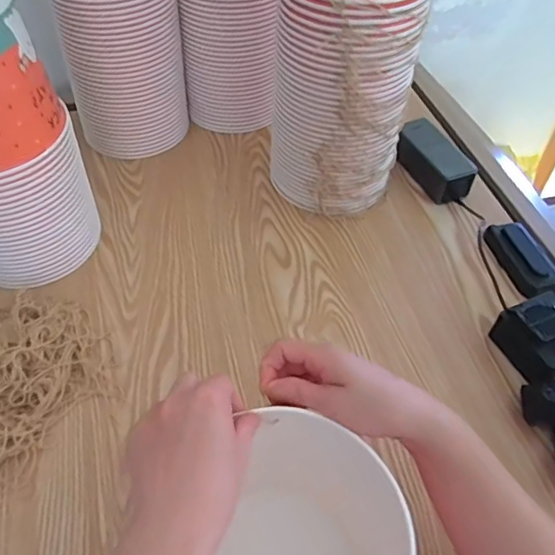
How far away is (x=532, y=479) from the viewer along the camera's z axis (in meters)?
0.53

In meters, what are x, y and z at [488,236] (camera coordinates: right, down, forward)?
(0.267, -0.053, 0.695)

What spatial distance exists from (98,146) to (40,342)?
36.9 cm

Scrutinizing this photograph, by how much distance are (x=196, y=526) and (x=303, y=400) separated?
5.07 inches

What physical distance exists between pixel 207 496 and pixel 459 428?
0.18 metres

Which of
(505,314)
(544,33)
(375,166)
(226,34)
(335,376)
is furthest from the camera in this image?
(544,33)

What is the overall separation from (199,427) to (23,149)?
0.35m

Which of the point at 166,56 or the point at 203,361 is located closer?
the point at 203,361

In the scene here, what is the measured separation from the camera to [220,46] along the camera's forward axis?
2.468 ft

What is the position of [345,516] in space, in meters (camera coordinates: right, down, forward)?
(0.056, 0.200, 0.472)

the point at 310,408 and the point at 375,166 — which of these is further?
the point at 375,166

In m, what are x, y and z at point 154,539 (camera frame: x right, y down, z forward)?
(-0.068, 0.142, 0.300)

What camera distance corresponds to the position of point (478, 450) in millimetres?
390

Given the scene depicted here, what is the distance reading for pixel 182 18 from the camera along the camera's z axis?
719 mm

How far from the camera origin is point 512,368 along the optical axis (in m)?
0.59

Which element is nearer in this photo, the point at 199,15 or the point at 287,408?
the point at 287,408

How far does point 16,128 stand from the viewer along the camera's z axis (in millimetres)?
486

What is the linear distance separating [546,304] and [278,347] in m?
0.32

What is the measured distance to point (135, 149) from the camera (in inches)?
30.31

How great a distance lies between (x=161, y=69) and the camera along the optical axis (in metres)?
0.72

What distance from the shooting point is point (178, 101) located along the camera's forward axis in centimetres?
78.0

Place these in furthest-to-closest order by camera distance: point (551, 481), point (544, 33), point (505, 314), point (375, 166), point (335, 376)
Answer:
point (544, 33) → point (375, 166) → point (505, 314) → point (551, 481) → point (335, 376)

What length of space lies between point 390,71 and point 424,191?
22.6 centimetres
